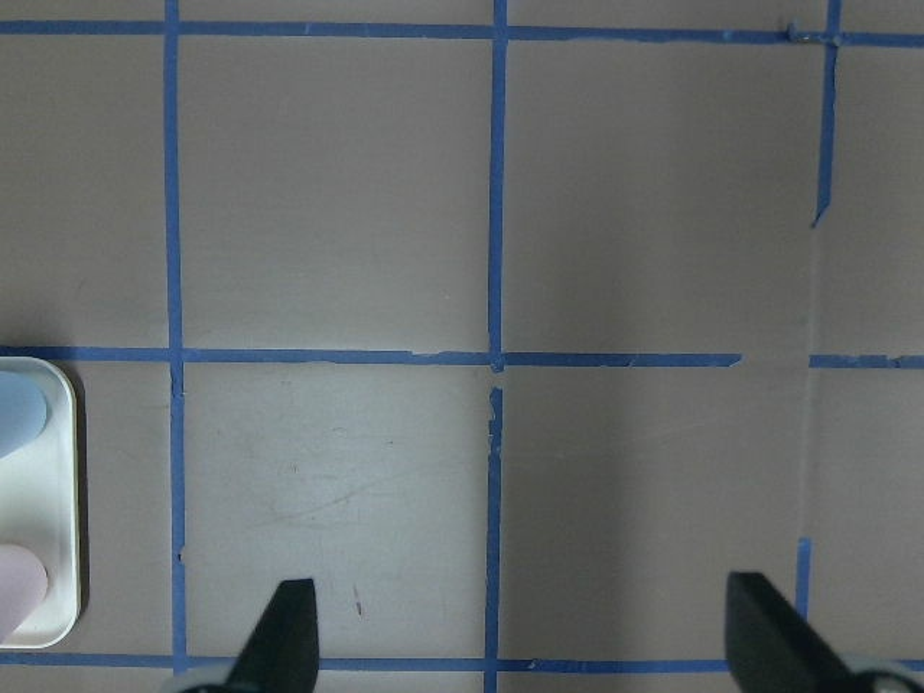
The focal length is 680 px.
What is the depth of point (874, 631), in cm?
53.0
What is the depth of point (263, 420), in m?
0.507
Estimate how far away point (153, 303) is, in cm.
49.8
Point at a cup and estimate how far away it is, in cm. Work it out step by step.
Pixel: (23, 410)
Endpoints: (23, 376), (23, 445)
Apparent span = 445 − 376 = 69 px
Physical span ≈ 5.0 cm
Distance = focal length × physical span ÷ apparent span = 680 × 5.0 ÷ 69 = 49.3 cm
